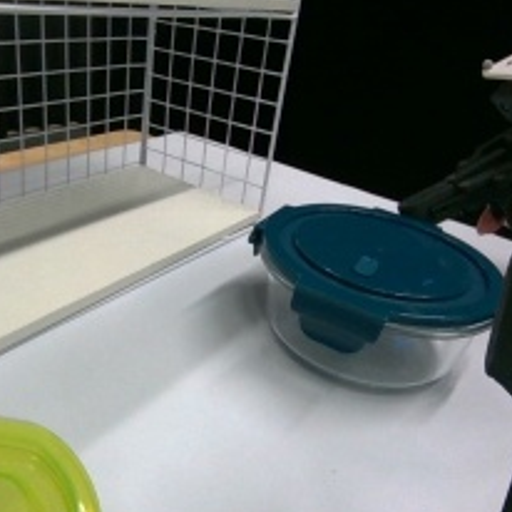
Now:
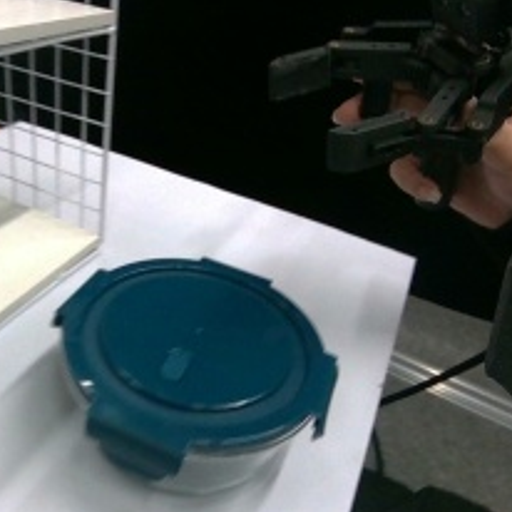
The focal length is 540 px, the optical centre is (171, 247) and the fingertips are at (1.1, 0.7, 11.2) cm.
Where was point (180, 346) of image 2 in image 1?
[368, 256]
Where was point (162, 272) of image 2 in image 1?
[342, 213]
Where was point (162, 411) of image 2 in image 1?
[360, 293]
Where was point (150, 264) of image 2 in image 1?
[331, 207]
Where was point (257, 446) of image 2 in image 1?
[450, 330]
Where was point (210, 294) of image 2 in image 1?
[387, 229]
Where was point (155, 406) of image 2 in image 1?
[352, 289]
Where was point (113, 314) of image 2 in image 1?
[306, 231]
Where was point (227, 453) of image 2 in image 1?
[422, 330]
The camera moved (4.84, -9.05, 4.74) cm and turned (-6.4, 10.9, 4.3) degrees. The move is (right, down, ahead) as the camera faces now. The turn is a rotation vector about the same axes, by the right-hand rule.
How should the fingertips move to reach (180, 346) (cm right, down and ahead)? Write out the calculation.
Same point in image 1: (368, 256)
Lens distortion: small
With the camera's turn undone = (368, 256) rotated by (6.4, -10.9, -4.3) degrees = (257, 186)
Disparity in y = 186 - 346 = -160 px
Pixels from centre = 186 - 247 = -61 px
Depth = (focal length · move down - pixels from centre · move ahead) / disparity = (540 · (-9.05) - (-61) · 4.74) / (-160) = (-4887 - (-289.14)) / (-160) = -4597.86 / (-160) = 28.7 cm
Right of the camera = (x - centre x) · depth / focal length = (180 - 171) · 28.7 / 540 = 0.5 cm
Down from the camera = (y - centre y) · depth / focal length = (346 - 247) · 28.7 / 540 = 5.3 cm
From the fingertips = (right, down, depth) - fingertips = (0.5, 5.3, 28.7) - (1.1, 0.7, 11.2) = (-0.6, 4.6, 17.5) cm
Between the fingers? no
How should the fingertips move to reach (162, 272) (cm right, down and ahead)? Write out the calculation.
Same point in image 1: (342, 213)
Lens distortion: small
With the camera's turn undone = (342, 213) rotated by (6.4, -10.9, -4.3) degrees = (231, 146)
Disparity in y = 146 - 272 = -126 px
Pixels from centre = 146 - 247 = -101 px
Depth = (focal length · move down - pixels from centre · move ahead) / disparity = (540 · (-9.05) - (-101) · 4.74) / (-126) = (-4887 - (-478.74)) / (-126) = -4408.26 / (-126) = 35.0 cm
Right of the camera = (x - centre x) · depth / focal length = (162 - 171) · 35.0 / 540 = -0.6 cm
Down from the camera = (y - centre y) · depth / focal length = (272 - 247) · 35.0 / 540 = 1.6 cm
From the fingertips = (right, down, depth) - fingertips = (-0.6, 1.6, 35.0) - (1.1, 0.7, 11.2) = (-1.7, 0.9, 23.8) cm
Between the fingers? no
